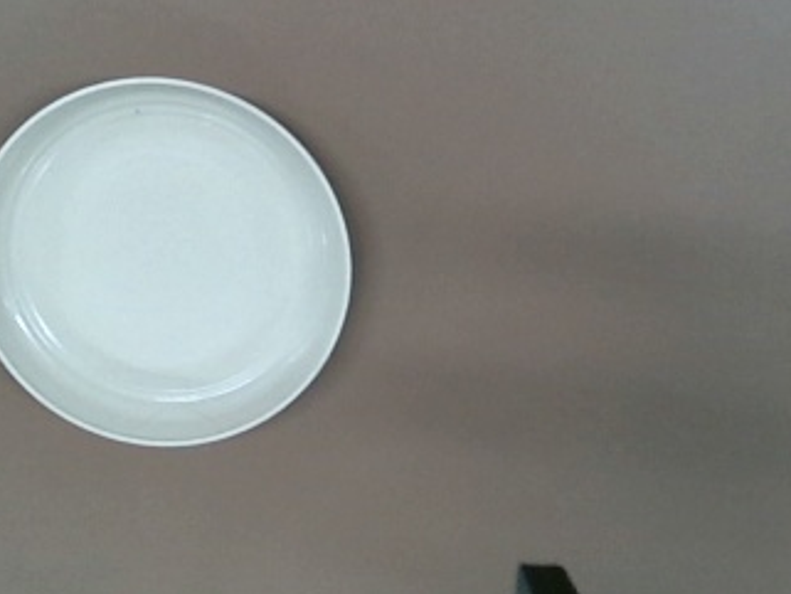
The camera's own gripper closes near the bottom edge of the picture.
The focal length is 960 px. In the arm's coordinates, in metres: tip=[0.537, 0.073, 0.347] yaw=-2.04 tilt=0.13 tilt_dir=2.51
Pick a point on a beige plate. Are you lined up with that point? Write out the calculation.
Beige plate: at (161, 260)
Going straight down, the gripper lands at: (292, 194)
Gap right in the image ≈ -0.071 m
Gap up in the image ≈ -0.036 m
Image right, in the arm's axes = (cos(yaw), sin(yaw)) = (cos(-2.04), sin(-2.04)) = (-0.452, -0.892)
Image up, in the arm's axes = (-sin(yaw), cos(yaw)) = (0.892, -0.452)
Move = gap right × image right + gap up × image up = -0.071 × (-0.452, -0.892) + (-0.036) × (0.892, -0.452) = (0.000, 0.080) m
New position = tip + move = (0.537, 0.073) + (0.000, 0.080) = (0.537, 0.153) m
Length of the move = √(0.000² + 0.080²) = 0.080 m
Lined up (within 0.02 m)? 0.080 ≥ 0.02, so no
